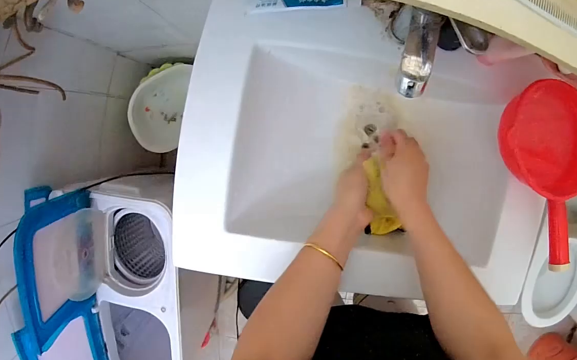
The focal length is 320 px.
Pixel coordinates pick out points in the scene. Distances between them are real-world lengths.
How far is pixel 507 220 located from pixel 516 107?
0.630 feet

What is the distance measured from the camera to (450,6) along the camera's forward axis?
19.2 cm

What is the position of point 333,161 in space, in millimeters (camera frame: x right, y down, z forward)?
(81, -35, 576)

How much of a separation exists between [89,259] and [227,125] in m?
0.461

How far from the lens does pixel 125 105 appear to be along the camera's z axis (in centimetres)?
82.6

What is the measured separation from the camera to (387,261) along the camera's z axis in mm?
489

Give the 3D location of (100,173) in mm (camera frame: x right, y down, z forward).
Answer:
(-572, -48, 832)

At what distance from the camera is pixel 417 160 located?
402 millimetres

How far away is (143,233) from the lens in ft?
2.906

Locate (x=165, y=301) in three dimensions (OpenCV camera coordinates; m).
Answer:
(-0.303, 0.265, 0.668)

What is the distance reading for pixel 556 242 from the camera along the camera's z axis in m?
0.319

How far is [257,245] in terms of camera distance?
1.472 feet

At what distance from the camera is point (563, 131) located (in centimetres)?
29.5

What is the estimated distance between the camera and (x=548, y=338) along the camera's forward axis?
3.627 ft
